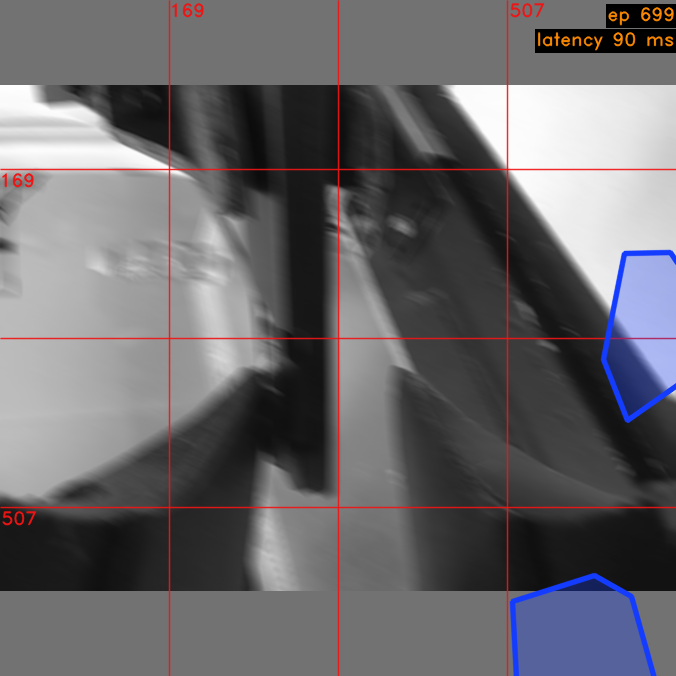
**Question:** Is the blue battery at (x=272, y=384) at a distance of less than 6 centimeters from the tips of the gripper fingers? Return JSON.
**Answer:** {"estimate": true}

